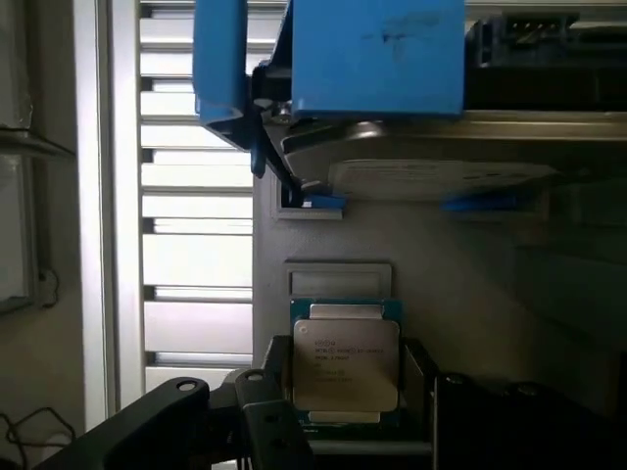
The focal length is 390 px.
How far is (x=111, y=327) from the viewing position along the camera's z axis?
231 millimetres

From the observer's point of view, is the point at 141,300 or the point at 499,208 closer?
the point at 499,208

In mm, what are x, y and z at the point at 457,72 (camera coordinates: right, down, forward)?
(21, -24, 56)

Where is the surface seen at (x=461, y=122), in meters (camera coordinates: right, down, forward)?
(0.025, -0.019, 0.064)

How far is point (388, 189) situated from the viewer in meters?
0.152

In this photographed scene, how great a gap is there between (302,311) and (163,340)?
113 millimetres

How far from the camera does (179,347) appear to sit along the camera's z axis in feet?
0.743

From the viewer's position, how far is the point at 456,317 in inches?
8.40

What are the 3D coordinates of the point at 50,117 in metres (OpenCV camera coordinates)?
(-0.689, -0.323, 1.002)

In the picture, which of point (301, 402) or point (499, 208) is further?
point (499, 208)

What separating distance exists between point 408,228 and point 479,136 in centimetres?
14.7

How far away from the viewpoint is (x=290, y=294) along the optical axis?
0.204 meters

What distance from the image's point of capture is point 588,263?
150mm

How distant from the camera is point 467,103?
6.3 cm

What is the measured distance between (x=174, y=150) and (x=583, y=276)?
20.9 cm

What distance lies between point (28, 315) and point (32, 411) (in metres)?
0.285

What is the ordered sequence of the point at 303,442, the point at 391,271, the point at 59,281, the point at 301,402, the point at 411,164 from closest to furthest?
1. the point at 303,442
2. the point at 411,164
3. the point at 301,402
4. the point at 391,271
5. the point at 59,281

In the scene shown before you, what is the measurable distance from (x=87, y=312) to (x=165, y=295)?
46mm

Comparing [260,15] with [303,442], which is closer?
[303,442]

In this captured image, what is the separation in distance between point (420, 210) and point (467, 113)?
15.1cm

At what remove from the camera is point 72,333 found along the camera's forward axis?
3.513 feet

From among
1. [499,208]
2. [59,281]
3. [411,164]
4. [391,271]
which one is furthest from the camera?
[59,281]

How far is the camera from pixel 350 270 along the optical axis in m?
0.203
